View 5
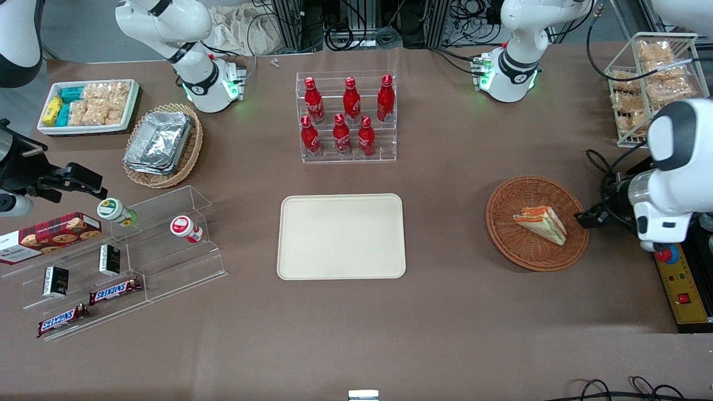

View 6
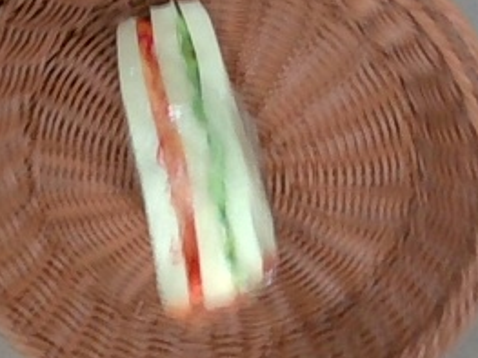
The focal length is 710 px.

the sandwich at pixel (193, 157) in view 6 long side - 149 millimeters
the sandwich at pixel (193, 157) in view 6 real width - 55 millimeters
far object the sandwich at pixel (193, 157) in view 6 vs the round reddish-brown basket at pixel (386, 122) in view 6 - The round reddish-brown basket
